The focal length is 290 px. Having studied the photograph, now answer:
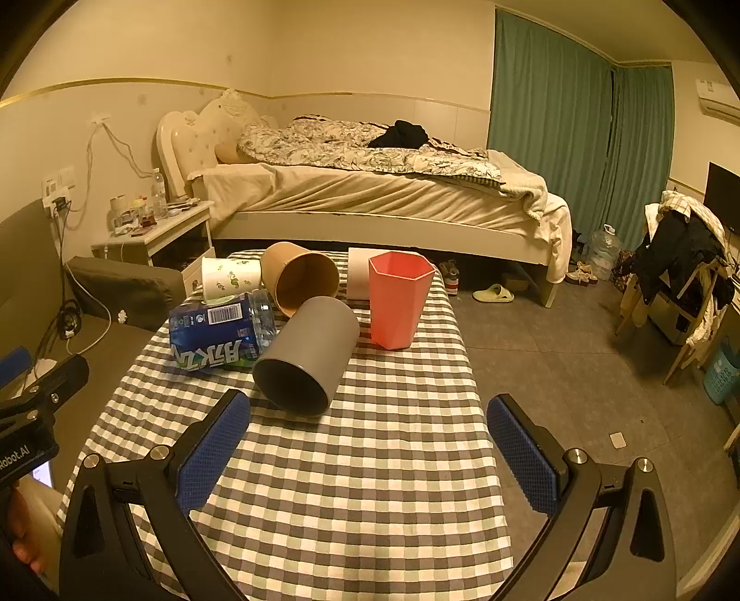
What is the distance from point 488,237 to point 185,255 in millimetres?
1433

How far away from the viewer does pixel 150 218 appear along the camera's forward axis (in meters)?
0.845

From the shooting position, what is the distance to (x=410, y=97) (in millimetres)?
2034

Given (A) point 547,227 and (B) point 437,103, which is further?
(B) point 437,103

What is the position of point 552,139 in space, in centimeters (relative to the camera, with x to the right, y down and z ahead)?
(188.4, -176.8, 209.5)

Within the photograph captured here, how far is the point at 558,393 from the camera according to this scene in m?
0.885

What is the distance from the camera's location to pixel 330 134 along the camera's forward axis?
1544 mm

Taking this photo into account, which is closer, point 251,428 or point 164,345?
point 251,428

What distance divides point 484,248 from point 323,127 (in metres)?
1.287

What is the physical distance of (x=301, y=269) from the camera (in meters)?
0.401

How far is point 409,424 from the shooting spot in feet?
0.786

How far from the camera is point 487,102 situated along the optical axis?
1979 mm

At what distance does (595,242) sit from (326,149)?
2276 mm

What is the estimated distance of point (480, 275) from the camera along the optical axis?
1.573 meters

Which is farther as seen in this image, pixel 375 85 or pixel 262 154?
pixel 375 85

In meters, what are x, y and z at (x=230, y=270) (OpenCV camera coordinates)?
(-0.181, -0.053, 0.337)

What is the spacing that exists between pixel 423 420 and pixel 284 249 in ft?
0.838
